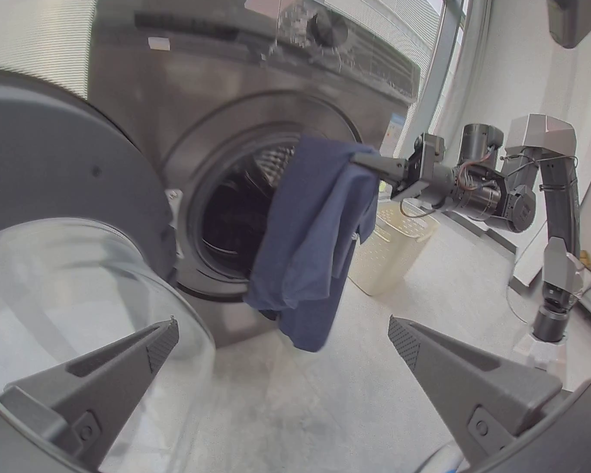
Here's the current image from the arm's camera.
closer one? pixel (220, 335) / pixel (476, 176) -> pixel (476, 176)
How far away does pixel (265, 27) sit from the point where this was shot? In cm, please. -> 19 centimetres
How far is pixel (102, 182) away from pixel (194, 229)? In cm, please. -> 22 centimetres
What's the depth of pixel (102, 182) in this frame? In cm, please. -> 12 centimetres
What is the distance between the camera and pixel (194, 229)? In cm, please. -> 34 centimetres
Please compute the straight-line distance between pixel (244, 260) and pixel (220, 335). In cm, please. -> 25 centimetres
